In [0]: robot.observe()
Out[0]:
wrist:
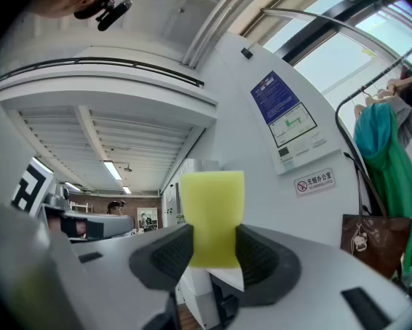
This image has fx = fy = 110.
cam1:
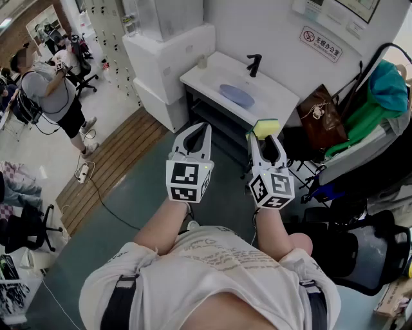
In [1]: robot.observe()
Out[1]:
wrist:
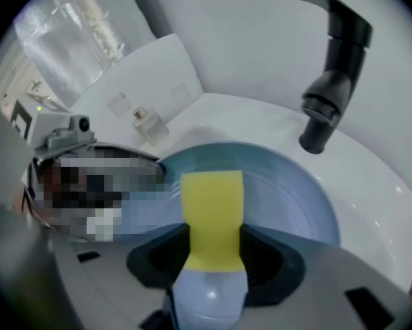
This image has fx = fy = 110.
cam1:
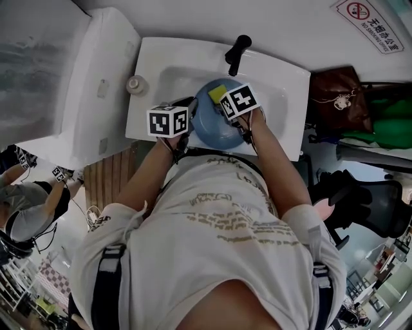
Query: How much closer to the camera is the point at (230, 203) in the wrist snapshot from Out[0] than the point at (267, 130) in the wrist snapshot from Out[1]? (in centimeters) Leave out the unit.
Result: 8.4
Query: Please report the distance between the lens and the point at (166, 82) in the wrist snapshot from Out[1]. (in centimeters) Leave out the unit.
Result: 28.6
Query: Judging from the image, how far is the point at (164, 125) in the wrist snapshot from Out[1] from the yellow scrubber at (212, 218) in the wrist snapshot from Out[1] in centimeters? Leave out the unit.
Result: 26.6
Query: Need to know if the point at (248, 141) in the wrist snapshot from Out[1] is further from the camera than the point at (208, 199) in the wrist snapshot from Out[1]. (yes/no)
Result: yes
